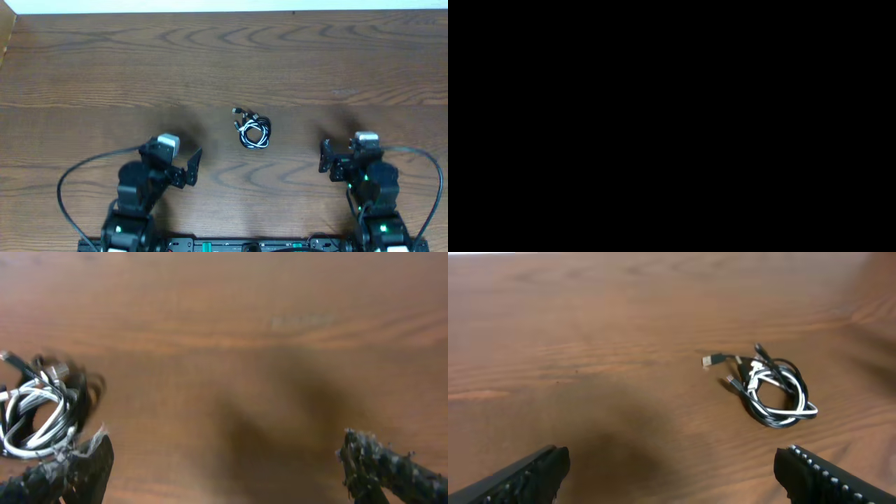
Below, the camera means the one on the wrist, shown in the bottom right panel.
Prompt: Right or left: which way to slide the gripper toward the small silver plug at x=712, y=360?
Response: right

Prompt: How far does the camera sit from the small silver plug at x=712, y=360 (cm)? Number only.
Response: 32.6

